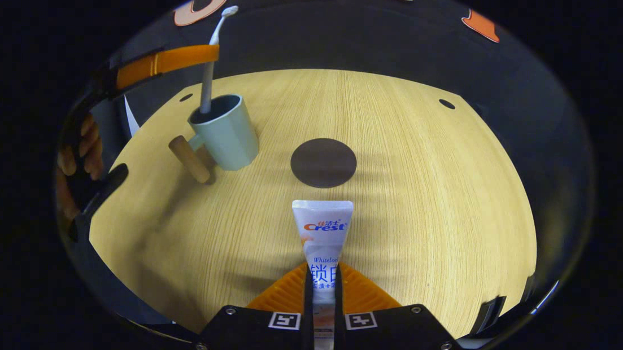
| the spot at (373, 256) range from camera | 0.16 metres |
| the spot at (267, 138) depth from viewpoint | 0.28 metres |
| the spot at (436, 200) depth (from camera) | 0.20 metres |
